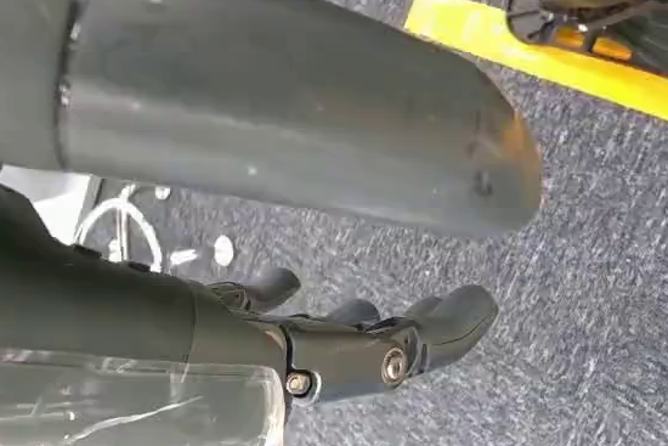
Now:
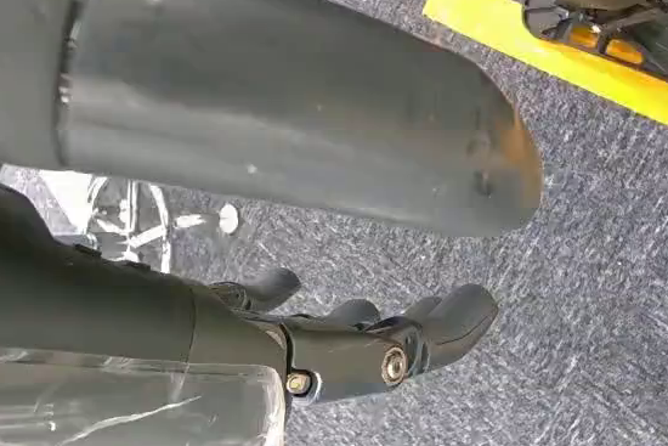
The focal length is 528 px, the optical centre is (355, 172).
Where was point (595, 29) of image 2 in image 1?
[582, 29]
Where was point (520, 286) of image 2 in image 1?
[529, 292]
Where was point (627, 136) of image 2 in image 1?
[622, 132]
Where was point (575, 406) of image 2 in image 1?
[598, 411]
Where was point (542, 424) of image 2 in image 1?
[566, 433]
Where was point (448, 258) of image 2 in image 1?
[454, 271]
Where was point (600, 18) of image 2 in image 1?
[585, 18]
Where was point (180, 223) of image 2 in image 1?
[174, 259]
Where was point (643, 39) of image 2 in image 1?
[629, 35]
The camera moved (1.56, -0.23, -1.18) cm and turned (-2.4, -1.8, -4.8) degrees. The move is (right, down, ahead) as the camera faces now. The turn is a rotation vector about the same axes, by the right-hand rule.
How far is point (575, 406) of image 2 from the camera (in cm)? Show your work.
Match in image 1: (598, 411)
Lens distortion: small
With the camera's turn undone = (598, 411) rotated by (2.4, 1.8, 4.8) degrees = (594, 408)
Shift in x = 594 - 575 = 19 px
Pixels from centre = 594 - 355 = 239 px
Depth = (focal length * move right - pixels from centre * move ahead) / shift = (528 * 1.56 - 239 * (-1.18)) / 19 = (823.68 - (-282.02)) / 19 = 1105.7 / 19 = 58.2 cm
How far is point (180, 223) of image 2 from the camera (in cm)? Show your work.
Match in image 1: (174, 259)
Lens distortion: small
With the camera's turn undone = (174, 259) rotated by (2.4, 1.8, 4.8) degrees = (188, 221)
Shift in x = 188 - 180 = 8 px, too small to triangulate
Depth: about 103.3 cm
